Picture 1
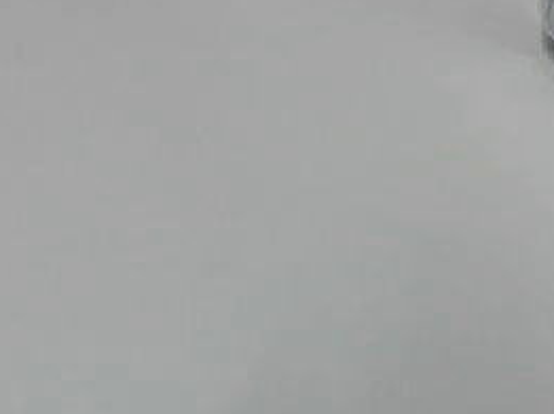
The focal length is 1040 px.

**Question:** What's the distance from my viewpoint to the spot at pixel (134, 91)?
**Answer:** Looks like 50.0 cm.

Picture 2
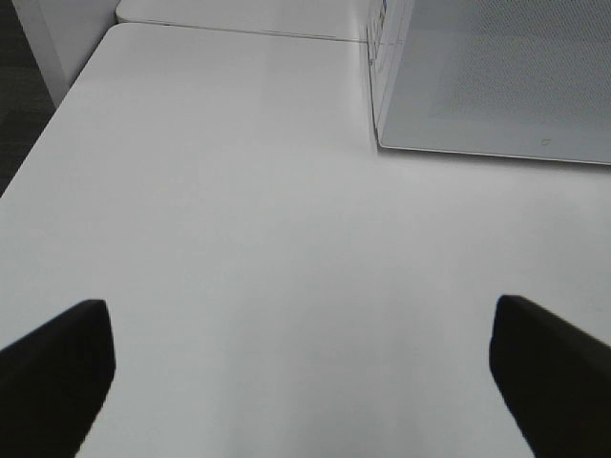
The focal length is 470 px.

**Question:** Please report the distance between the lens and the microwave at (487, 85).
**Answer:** I'd say 44.7 cm.

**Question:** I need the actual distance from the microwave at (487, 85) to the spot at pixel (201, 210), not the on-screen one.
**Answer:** Straight line: 29.5 cm.

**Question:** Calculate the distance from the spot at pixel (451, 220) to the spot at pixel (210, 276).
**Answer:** roughly 23.6 cm

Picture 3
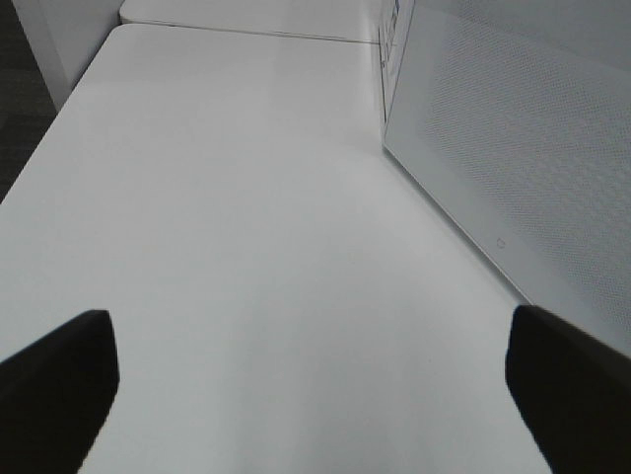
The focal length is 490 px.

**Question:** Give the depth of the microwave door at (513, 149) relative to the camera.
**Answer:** 36.3 cm or so.

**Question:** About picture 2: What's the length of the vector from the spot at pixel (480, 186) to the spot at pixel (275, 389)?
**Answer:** Straight line: 30.1 cm.

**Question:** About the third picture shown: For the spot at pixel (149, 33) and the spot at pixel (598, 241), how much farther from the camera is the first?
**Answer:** Around 34.7 cm deeper.

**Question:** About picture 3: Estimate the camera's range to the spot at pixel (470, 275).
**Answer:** That's 42.9 cm.

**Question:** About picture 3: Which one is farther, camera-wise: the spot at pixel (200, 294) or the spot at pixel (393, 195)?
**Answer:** The spot at pixel (393, 195), I'd say.

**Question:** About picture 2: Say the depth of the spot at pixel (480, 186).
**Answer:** It's roughly 49.8 cm from the lens.

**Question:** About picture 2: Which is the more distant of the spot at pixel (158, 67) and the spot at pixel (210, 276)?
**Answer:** The spot at pixel (158, 67), I'd say.

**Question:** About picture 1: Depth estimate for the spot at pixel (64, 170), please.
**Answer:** About 46.8 cm.

